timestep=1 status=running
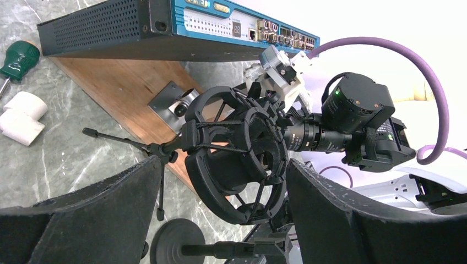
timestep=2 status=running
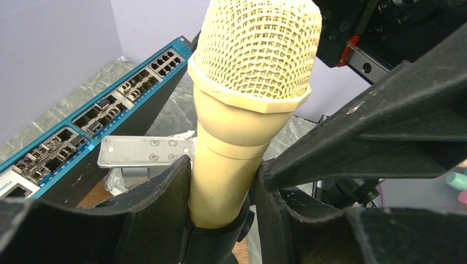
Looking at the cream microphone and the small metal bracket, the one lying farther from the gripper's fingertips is the small metal bracket.
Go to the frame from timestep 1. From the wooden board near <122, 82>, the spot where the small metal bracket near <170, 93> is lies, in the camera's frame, 0.07 m to the right, 0.01 m down and 0.07 m forward.
